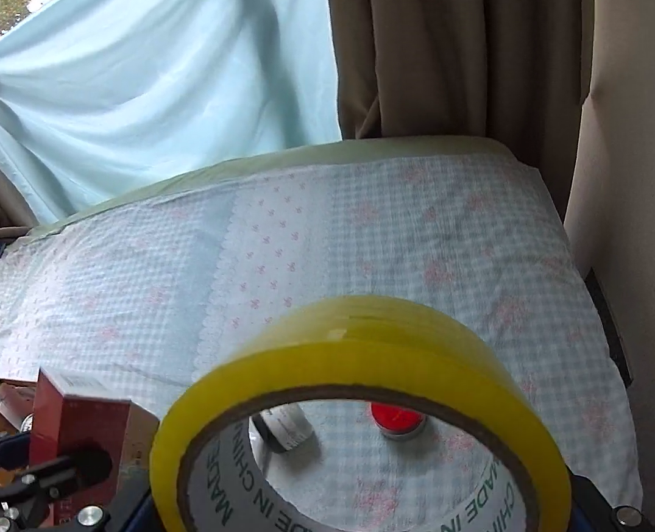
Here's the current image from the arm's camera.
1. Is the surface at x=303, y=416 farther from the camera than the surface at x=60, y=189?
No
2. Compute the depth of the surface at x=525, y=196 in camera coordinates. (Unit: cm)
Around 54.2 cm.
3. The surface at x=111, y=144 closer than 190 cm to the lens?
Yes
